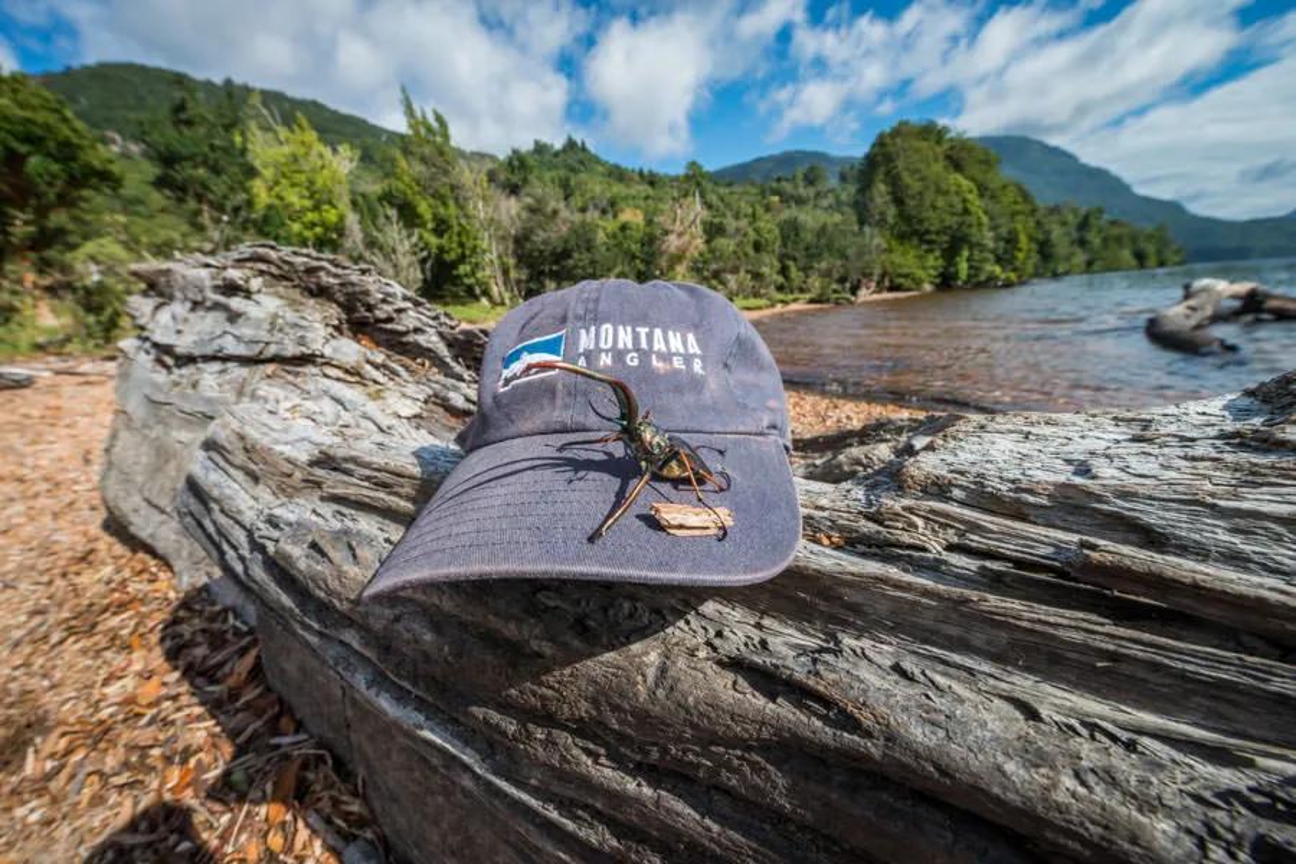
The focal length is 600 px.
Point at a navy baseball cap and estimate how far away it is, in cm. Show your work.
Position in the image: (589, 483)
Endpoints: (365, 591), (779, 379)
Apparent span = √((779 - 365)² + (591 - 379)²) = 465 px
Real span ≈ 23.9 cm
Depth = focal length · real span / apparent span = 600 · 23.9 / 465 = 30.8 cm
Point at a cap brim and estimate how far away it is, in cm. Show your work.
Position in the image: (575, 497)
Endpoints: (406, 532), (795, 506)
Apparent span = √((795 - 406)² + (532 - 506)²) = 390 px
Real span ≈ 18.0 cm
Depth = focal length · real span / apparent span = 600 · 18.0 / 390 = 27.7 cm
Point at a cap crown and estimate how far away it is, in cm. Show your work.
Position in the image: (630, 349)
Endpoints: (483, 366), (774, 363)
Apparent span = √((774 - 483)² + (366 - 363)²) = 291 px
Real span ≈ 15.8 cm
Depth = focal length · real span / apparent span = 600 · 15.8 / 291 = 32.6 cm
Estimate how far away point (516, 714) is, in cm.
29.7
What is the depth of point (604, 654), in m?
0.287
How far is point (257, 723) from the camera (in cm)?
39.2
